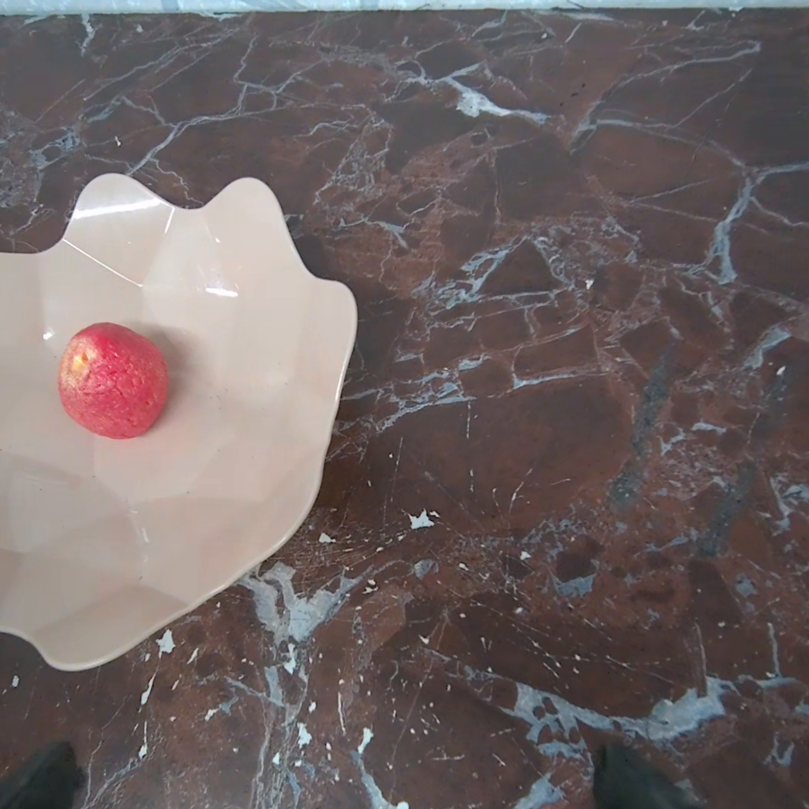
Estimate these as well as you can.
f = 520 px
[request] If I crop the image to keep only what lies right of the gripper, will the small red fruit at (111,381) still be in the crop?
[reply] no
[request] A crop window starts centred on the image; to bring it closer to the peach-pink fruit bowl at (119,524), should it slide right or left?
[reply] left
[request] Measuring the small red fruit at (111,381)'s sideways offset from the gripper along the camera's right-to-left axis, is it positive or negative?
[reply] positive
